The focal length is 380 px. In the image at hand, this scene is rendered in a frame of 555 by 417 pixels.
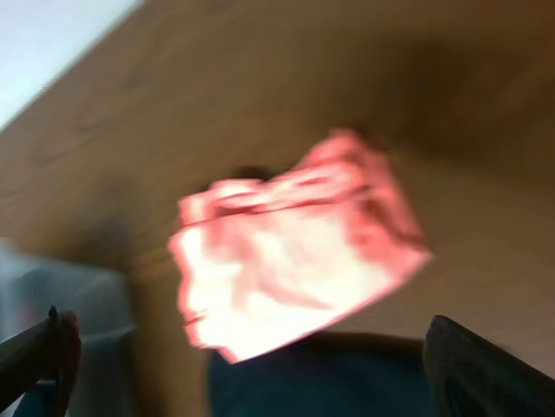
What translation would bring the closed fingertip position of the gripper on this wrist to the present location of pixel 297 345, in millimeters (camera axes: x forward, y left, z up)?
(184, -21, -67)

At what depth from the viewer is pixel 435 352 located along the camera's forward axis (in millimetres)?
87

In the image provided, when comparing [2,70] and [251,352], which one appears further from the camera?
[2,70]

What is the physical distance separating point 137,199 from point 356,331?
262mm

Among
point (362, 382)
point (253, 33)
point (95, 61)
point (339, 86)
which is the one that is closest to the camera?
point (362, 382)

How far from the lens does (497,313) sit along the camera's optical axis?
0.240 meters

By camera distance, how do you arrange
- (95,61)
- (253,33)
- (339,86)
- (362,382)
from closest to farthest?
(362,382) < (339,86) < (253,33) < (95,61)

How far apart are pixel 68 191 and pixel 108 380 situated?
0.239 m

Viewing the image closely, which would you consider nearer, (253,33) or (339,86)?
(339,86)

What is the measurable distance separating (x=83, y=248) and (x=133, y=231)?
3.25 inches

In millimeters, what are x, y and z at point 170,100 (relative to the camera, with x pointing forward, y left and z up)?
(397, 116, 117)

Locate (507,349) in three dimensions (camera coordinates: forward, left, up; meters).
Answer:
(0.235, -0.138, -0.085)

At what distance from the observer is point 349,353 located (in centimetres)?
26.8

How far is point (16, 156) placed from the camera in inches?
20.64

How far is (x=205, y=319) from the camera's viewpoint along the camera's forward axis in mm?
280

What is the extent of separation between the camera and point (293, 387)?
0.268 meters

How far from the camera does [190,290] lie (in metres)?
0.289

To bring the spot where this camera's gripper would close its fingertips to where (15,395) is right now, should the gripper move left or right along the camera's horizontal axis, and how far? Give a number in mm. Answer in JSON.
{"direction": "left", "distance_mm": 43}

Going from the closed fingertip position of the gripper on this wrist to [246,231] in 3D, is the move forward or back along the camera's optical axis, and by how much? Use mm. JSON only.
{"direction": "forward", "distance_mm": 174}

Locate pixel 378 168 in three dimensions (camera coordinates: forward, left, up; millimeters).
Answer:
(283, -74, 29)

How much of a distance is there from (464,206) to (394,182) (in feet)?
0.156

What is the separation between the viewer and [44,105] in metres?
0.510

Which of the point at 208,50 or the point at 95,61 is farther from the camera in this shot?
the point at 95,61

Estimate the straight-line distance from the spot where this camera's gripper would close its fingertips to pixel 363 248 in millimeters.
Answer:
156

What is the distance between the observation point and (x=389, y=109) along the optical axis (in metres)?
0.289

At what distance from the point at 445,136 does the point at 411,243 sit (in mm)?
80

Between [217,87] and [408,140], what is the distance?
193 mm
